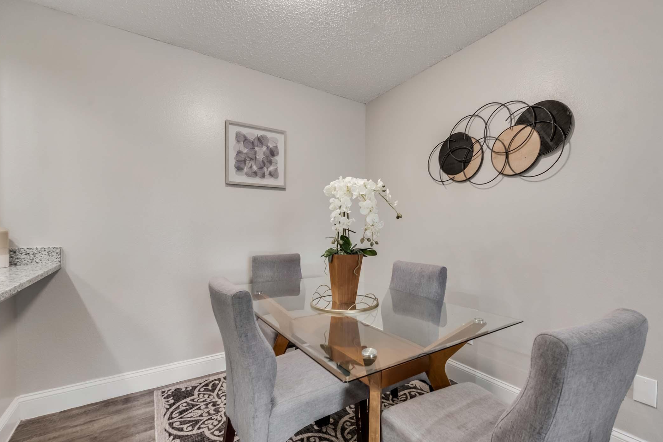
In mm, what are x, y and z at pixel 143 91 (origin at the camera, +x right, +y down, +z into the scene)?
(-1299, -898, 2320)

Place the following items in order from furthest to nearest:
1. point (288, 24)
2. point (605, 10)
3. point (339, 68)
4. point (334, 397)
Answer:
1. point (339, 68)
2. point (288, 24)
3. point (605, 10)
4. point (334, 397)

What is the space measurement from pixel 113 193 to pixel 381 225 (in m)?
1.83

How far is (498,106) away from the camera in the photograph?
207cm

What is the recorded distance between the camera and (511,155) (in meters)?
1.98

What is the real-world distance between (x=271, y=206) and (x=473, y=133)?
1.73 metres

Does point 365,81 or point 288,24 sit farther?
point 365,81

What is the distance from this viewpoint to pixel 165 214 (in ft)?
7.77

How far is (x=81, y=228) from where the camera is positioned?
2.12m

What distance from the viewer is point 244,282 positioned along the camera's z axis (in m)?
2.65

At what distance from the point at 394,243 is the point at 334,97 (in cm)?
158

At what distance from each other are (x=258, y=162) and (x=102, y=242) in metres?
1.23

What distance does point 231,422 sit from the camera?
1.36 metres

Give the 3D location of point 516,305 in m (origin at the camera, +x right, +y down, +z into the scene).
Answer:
(1.20, 0.55, 1.93)

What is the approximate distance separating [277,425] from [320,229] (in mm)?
2009

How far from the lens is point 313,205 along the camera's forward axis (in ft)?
9.91

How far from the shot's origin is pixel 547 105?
5.91 ft

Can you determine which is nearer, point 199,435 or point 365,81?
point 199,435

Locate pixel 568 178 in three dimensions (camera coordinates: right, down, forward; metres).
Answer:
(1.35, -0.24, 1.71)

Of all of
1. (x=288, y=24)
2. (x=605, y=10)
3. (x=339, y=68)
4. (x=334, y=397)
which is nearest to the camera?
(x=334, y=397)

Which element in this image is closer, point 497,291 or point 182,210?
point 497,291

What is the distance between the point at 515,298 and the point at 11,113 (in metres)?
3.24

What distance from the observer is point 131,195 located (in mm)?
2262
